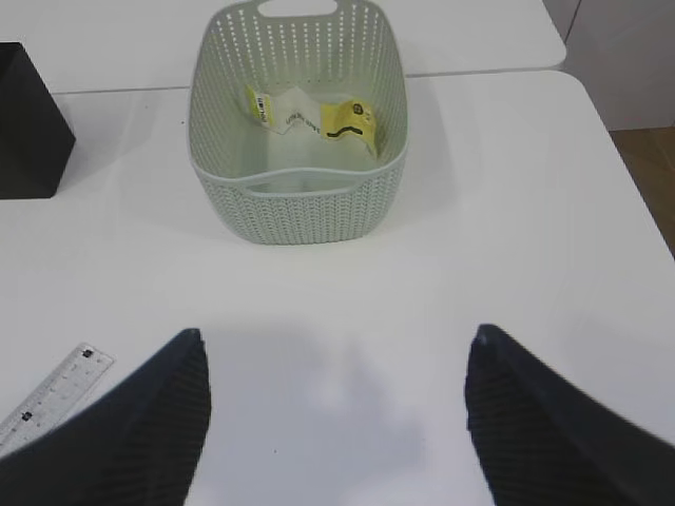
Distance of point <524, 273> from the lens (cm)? Relative to the camera, point <524, 273> sits at a depth of 38.6 cm.
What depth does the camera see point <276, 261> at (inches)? The camera sees point <276, 261> at a depth of 15.8 in.
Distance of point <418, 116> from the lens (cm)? The estimated depth of point <418, 116> from the camera is 49.2 cm.
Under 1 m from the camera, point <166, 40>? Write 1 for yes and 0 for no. 1
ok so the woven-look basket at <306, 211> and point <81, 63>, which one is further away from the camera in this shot Of the two, the woven-look basket at <306, 211> and point <81, 63>, the farther is point <81, 63>.
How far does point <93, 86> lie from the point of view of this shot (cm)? Point <93, 86> appears at a camera distance of 53.2 cm.
